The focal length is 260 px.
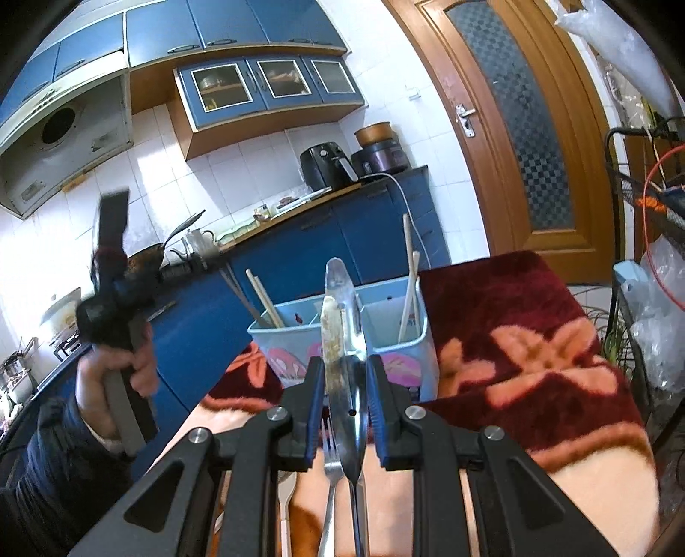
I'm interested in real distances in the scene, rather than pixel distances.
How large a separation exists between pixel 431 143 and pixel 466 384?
1.465m

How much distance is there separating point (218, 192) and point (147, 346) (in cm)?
124.6

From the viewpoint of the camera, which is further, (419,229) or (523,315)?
(419,229)

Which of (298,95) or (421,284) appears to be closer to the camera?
(421,284)

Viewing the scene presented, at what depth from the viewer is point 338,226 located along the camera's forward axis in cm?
103.6

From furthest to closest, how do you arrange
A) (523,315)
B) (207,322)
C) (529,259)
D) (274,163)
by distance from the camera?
1. (274,163)
2. (207,322)
3. (529,259)
4. (523,315)

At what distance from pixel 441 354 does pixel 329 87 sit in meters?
1.575

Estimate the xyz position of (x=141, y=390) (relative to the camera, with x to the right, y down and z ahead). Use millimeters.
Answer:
(-170, 78, 162)

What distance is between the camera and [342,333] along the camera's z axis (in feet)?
0.418

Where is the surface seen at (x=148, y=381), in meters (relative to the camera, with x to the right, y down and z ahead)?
(-0.166, 0.072, 0.171)

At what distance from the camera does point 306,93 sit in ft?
3.561

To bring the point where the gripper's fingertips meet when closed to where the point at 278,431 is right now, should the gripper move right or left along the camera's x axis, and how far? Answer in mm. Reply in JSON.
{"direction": "left", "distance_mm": 21}

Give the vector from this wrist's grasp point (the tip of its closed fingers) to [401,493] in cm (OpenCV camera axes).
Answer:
(4.5, 11.8, 3.2)

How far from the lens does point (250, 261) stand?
81.6 cm

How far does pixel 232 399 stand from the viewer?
368 mm

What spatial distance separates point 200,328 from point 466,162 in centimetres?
142.5

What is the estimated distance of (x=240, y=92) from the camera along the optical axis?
0.875 metres

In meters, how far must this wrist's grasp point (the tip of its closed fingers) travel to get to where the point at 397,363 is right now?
0.112

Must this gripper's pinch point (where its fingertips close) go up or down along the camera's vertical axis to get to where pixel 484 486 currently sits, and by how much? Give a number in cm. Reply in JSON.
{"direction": "down", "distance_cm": 1.7}

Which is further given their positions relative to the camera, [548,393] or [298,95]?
[298,95]

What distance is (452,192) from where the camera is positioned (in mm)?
1366

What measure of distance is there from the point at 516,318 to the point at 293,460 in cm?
32.2

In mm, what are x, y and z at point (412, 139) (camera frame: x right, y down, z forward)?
(415, -955, 1338)

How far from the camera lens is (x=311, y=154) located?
46.46 inches

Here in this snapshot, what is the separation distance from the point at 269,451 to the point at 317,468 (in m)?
0.193

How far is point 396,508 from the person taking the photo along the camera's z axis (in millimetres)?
150

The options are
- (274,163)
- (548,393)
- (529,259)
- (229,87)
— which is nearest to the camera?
(548,393)
